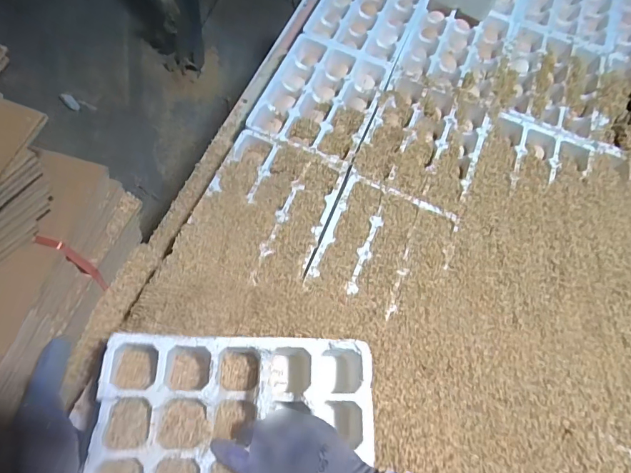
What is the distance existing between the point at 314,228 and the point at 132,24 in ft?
5.112

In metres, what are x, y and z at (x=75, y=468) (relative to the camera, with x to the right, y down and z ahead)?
(-0.231, 0.223, 0.382)

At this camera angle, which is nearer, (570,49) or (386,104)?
(386,104)

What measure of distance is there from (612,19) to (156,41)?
58.31 inches

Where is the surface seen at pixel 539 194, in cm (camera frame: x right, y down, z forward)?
(35.4, -6.7, 69.9)

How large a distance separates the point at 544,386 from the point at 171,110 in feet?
4.895

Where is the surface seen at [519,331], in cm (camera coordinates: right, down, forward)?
(27.7, 13.0, 59.5)

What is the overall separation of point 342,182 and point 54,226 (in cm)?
40.5

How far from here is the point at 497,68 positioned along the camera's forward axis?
2.638 ft

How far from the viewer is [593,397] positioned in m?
0.574

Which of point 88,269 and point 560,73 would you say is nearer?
point 88,269

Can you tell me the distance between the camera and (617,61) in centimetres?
85.3

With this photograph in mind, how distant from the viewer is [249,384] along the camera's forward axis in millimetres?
490

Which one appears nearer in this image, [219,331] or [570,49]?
[219,331]

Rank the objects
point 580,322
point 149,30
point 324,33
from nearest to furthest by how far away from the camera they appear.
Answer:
point 580,322 < point 324,33 < point 149,30

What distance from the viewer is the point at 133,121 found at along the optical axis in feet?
5.199

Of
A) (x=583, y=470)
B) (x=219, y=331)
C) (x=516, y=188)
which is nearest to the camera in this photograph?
(x=219, y=331)

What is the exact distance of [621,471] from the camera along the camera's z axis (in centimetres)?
54.2

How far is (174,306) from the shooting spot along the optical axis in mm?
492

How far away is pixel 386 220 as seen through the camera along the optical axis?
25.08 inches

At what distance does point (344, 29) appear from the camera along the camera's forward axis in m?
0.792

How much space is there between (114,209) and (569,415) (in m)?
0.647

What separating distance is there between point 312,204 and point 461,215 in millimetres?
229
